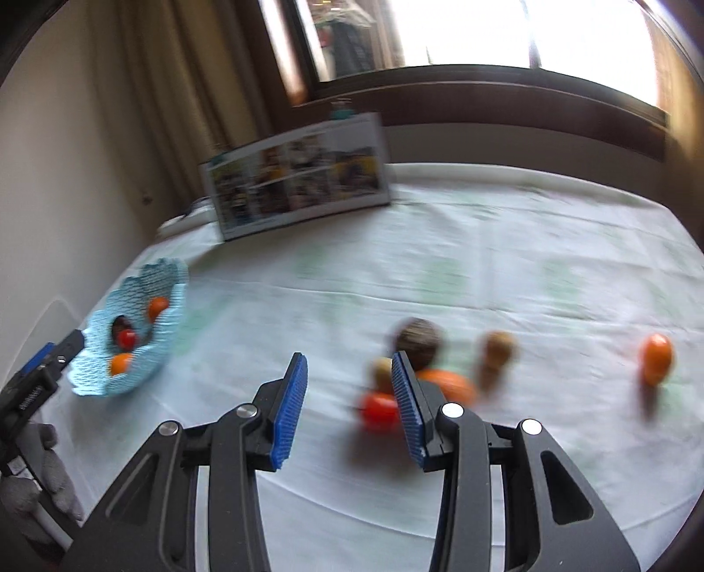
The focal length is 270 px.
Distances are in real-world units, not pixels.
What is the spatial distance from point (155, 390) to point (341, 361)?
20.1 centimetres

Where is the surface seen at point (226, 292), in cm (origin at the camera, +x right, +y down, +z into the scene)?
(-15.0, 0.3, 30.8)

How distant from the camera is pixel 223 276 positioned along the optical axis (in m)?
0.34

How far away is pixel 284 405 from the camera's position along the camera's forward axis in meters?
0.08

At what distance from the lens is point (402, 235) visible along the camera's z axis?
0.31 meters

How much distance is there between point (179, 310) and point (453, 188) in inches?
15.74

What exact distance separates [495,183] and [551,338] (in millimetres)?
294

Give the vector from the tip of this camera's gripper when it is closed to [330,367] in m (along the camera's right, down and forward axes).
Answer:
(-0.015, 0.022, 0.072)

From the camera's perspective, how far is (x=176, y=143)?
2.253 feet

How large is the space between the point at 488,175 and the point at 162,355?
19.70 inches

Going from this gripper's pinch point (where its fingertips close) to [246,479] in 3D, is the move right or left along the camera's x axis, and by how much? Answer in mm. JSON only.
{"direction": "left", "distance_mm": 25}

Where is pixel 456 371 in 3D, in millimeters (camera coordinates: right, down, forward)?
(75, 57, 174)

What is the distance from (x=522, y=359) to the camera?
0.16 m

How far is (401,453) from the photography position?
5.55 inches

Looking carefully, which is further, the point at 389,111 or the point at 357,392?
the point at 389,111

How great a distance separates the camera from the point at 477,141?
0.56m

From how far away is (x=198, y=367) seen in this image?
22.8 centimetres

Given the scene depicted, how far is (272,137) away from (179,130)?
24.87 inches

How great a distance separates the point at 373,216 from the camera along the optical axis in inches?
14.24

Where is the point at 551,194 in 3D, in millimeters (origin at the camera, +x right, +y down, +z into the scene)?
(313, -148, 312)

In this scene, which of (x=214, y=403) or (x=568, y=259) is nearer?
(x=214, y=403)

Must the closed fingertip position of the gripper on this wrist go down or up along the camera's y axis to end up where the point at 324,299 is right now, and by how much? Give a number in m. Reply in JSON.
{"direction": "up", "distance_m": 0.028}

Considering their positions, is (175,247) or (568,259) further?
(175,247)

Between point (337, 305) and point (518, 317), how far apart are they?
0.530ft

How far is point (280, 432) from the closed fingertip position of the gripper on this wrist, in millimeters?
64

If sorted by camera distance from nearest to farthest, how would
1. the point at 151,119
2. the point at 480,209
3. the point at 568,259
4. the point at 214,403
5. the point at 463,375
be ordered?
the point at 463,375 < the point at 214,403 < the point at 568,259 < the point at 480,209 < the point at 151,119

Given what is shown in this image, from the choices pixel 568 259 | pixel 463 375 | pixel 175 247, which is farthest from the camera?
pixel 175 247
